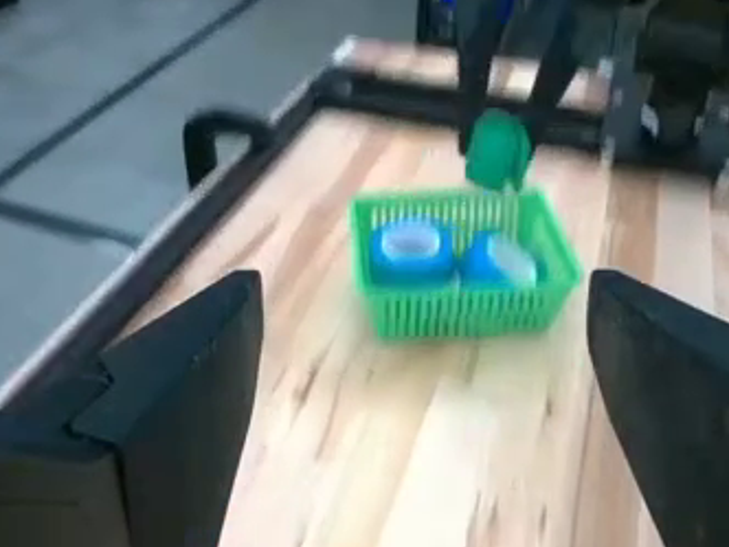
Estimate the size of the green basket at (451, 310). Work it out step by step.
Physical size ~ 15.4 cm
Edge pixels: (355, 266), (577, 260)
Size in the image = sqrt((577 - 355)**2 + (266 - 260)**2) = 222 px
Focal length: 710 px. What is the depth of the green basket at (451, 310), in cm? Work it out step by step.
Depth = focal length * physical size / size in the image = 710 * 15.4 / 222 = 49.3 cm
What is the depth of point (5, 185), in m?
2.204
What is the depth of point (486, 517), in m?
0.394
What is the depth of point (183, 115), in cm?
256.5
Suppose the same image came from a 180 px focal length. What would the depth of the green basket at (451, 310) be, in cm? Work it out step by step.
Depth = focal length * physical size / size in the image = 180 * 15.4 / 222 = 12.5 cm
